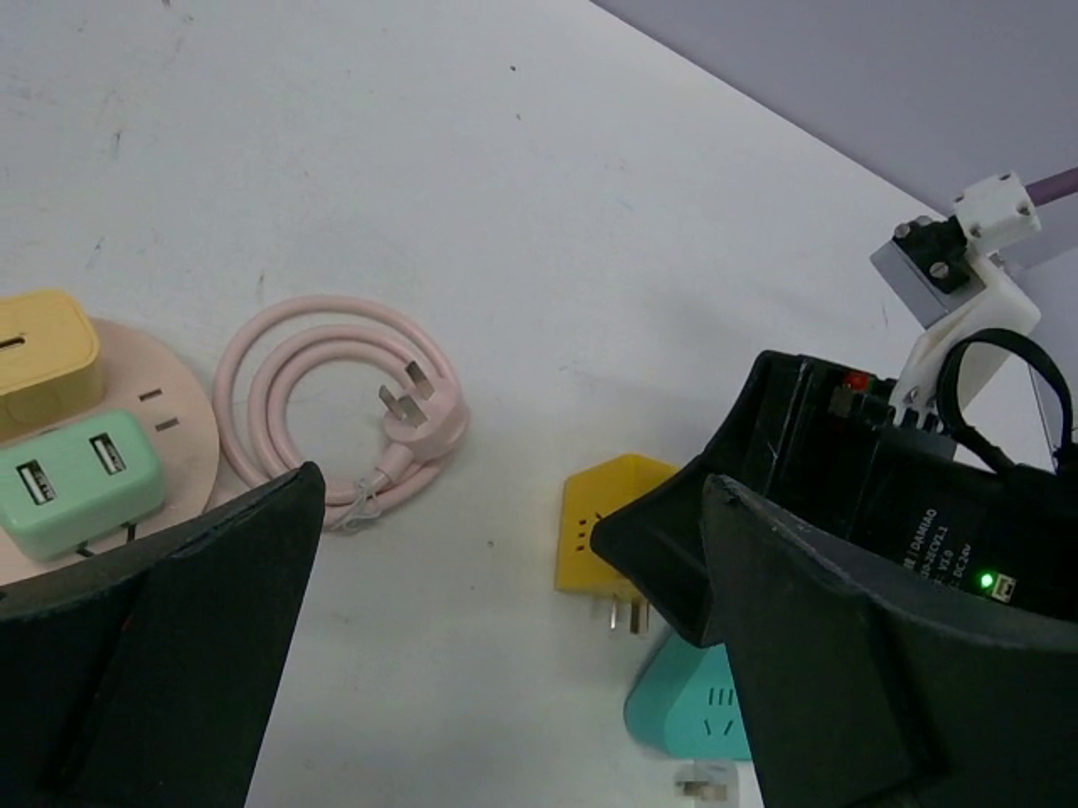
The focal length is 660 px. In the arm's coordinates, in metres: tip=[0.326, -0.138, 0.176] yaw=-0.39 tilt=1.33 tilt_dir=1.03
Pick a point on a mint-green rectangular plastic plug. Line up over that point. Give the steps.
Mint-green rectangular plastic plug: at (88, 478)
Where the gripper would land: (325, 579)
Error right in the image ~ -0.087 m
Error up in the image ~ 0.011 m
Image right, in the arm's axes = (cos(yaw), sin(yaw)) = (cos(-0.39), sin(-0.39)) = (0.925, -0.380)
Image up, in the arm's axes = (-sin(yaw), cos(yaw)) = (0.380, 0.925)
Move = error right * image right + error up * image up = -0.087 * (0.925, -0.380) + 0.011 * (0.380, 0.925) = (-0.076, 0.043) m
Target = tip + move = (0.326, -0.138) + (-0.076, 0.043) = (0.250, -0.095) m
Length of the move = sqrt((-0.076)**2 + 0.043**2) = 0.087 m
Lined up to begin with (within 0.02 m)? 0.087 >= 0.02, so no
